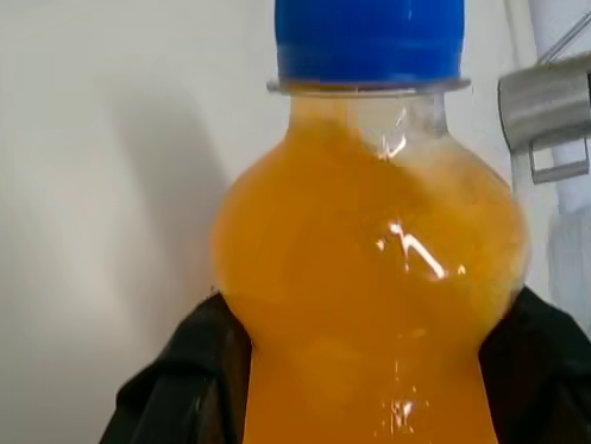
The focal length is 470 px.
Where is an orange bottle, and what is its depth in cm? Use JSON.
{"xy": [371, 243], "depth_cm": 7.2}
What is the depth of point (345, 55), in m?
0.067
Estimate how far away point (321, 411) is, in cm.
8.7
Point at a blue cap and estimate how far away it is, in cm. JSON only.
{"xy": [345, 29], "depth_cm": 6.5}
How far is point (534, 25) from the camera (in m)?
0.630
